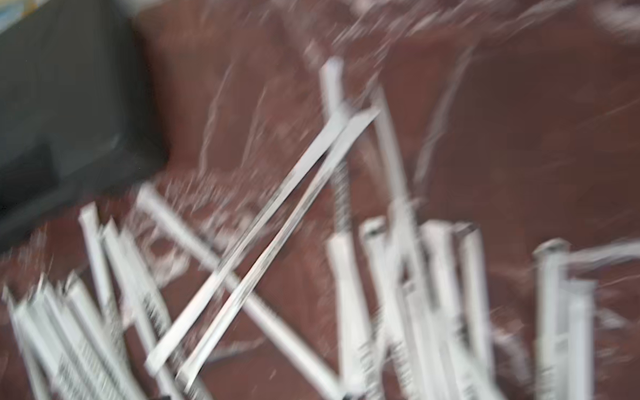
What's the depth to the surface at column 226, row 170 (meters)? Format: JSON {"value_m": 0.307}
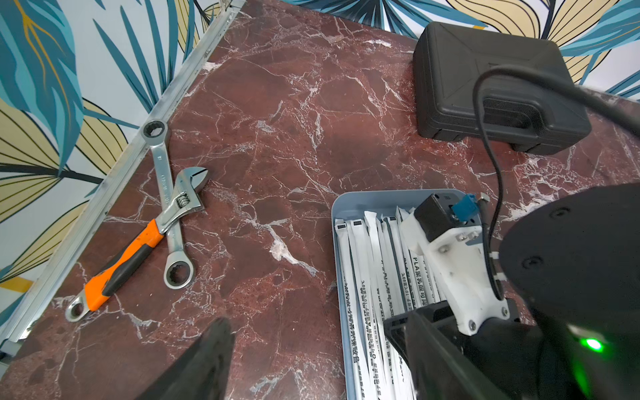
What's the depth to the surface at column 557, row 52 (meters)? Format: JSON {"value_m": 0.372}
